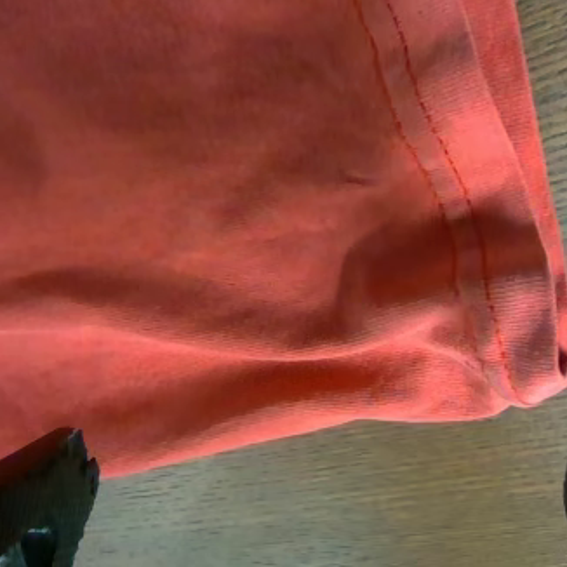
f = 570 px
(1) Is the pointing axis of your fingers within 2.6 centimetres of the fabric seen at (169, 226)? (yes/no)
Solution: No.
